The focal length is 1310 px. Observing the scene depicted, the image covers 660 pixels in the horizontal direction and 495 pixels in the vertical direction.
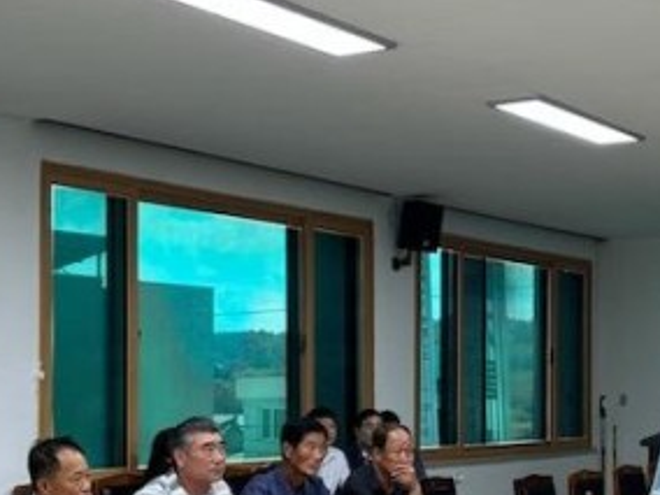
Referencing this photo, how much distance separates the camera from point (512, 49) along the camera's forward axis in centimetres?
559

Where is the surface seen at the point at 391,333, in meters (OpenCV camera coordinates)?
(0.46, 0.64, 9.68)

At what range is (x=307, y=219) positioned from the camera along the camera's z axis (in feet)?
29.7

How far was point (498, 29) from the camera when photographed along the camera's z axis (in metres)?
5.29

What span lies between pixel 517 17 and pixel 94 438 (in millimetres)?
3765

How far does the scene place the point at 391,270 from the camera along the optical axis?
383 inches

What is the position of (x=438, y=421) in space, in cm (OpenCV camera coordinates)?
(85, 138, 1026)

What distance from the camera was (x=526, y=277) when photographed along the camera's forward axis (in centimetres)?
1159

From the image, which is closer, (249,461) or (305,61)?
(305,61)

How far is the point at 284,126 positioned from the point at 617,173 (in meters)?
2.49

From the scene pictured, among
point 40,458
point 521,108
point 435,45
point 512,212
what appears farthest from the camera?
point 512,212

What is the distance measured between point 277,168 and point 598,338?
491cm

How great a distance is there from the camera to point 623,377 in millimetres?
12155

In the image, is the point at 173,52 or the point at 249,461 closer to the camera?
the point at 173,52

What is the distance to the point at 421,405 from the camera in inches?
394

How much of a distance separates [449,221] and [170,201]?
2.99 m

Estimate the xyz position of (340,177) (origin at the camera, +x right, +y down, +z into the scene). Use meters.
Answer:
(0.08, -0.46, 8.89)

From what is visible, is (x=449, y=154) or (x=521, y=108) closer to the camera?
(x=521, y=108)

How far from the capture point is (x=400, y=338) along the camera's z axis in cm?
977

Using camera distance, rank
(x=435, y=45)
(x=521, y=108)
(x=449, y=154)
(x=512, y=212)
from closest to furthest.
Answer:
(x=435, y=45)
(x=521, y=108)
(x=449, y=154)
(x=512, y=212)

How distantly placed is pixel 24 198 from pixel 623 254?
6713 mm

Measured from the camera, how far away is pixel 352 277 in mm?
9545

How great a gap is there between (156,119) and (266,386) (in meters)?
2.35
